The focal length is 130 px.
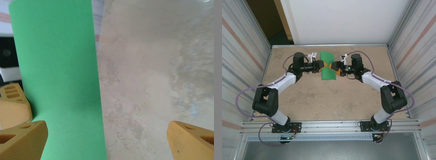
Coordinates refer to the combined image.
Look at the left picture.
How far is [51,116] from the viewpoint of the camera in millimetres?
125

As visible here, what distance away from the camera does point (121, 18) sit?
46.6 centimetres

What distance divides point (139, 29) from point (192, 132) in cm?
34.2

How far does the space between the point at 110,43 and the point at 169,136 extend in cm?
48.9

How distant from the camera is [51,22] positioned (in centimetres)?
10.8

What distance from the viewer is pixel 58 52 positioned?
113mm

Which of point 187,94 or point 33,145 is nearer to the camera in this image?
point 33,145

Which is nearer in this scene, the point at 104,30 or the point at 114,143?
the point at 114,143

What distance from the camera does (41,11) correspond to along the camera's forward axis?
0.355ft

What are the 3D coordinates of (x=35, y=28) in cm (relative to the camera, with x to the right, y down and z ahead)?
(-6.1, -4.4, 11.3)

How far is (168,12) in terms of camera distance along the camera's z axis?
0.28 metres

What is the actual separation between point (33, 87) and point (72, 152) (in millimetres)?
77

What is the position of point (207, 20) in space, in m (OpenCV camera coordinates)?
(0.159, -0.091, 0.204)

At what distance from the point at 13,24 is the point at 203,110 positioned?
0.27m

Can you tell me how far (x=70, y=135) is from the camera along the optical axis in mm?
129

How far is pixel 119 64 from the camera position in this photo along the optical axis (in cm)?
45.2

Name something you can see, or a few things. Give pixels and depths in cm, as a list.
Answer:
- paper [57, 83]: 11.8 cm

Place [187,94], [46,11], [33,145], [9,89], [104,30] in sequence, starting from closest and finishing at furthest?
[33,145] < [46,11] < [9,89] < [187,94] < [104,30]
